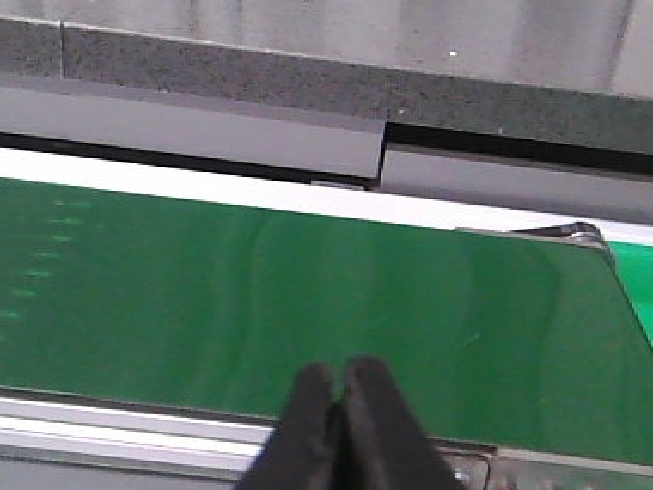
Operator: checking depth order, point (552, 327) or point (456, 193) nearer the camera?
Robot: point (552, 327)
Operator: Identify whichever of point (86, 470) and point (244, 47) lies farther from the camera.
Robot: point (244, 47)
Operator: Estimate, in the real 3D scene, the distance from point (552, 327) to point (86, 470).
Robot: 0.195 meters
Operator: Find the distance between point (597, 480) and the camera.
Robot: 0.279 meters
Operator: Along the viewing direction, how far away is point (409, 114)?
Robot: 0.569 meters
